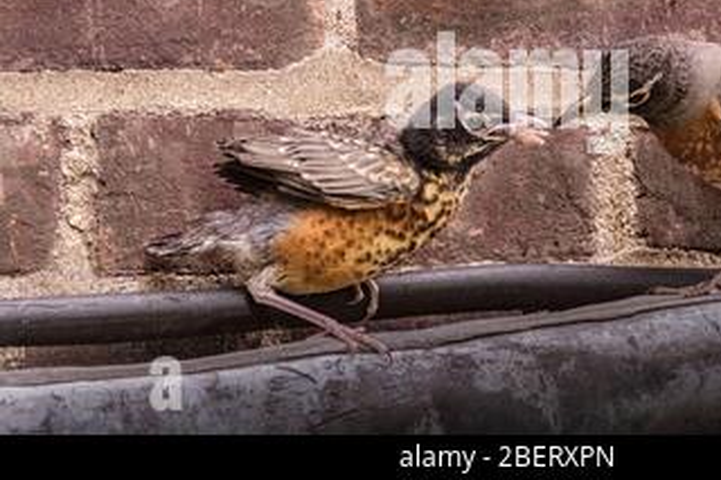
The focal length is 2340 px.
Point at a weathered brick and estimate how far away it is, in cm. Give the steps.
Pixel: (192, 188)
Endpoints: (102, 174), (589, 210)
Span in the image = √((589 - 102)² + (210 - 174)²) = 488 px
True span ≈ 20.3 cm
Depth = focal length · true span / span in the image = 2340 · 20.3 / 488 = 97.3 cm
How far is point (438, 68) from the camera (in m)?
0.987
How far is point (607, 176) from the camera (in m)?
1.009
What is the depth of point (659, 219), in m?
1.010
